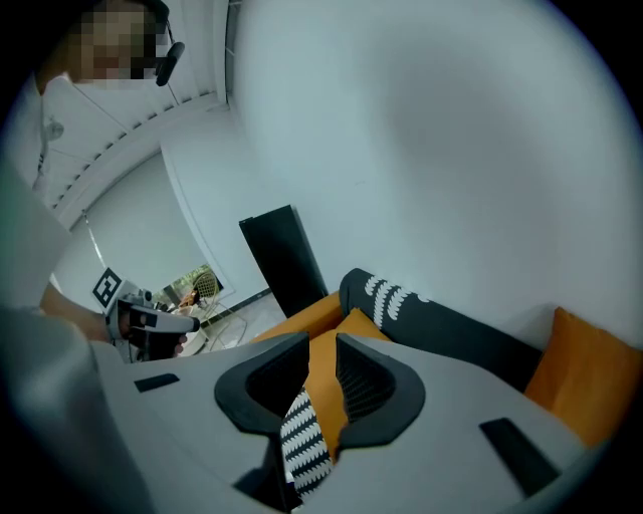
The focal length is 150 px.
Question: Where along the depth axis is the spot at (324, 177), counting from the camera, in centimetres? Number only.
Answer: 55.1

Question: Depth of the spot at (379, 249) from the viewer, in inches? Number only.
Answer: 18.9

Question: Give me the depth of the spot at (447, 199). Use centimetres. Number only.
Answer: 23.0

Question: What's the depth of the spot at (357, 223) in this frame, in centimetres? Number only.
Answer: 51.8

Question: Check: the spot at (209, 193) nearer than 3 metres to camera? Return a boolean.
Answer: True

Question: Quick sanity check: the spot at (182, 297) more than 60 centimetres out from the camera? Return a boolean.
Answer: True

